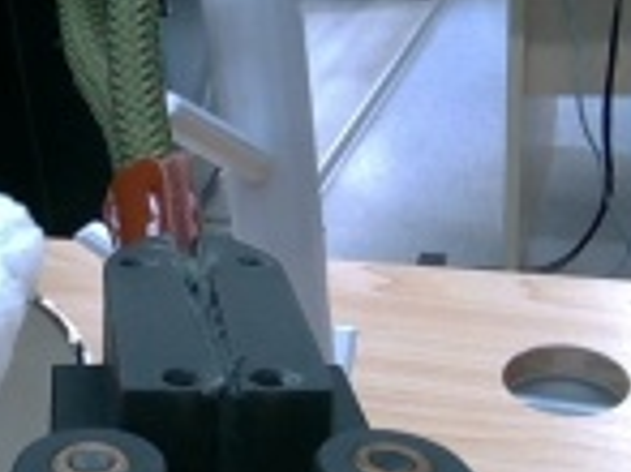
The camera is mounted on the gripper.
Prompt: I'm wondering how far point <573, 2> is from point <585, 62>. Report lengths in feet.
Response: 0.3 feet

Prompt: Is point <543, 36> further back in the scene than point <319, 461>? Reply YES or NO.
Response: YES

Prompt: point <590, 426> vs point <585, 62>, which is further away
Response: point <585, 62>

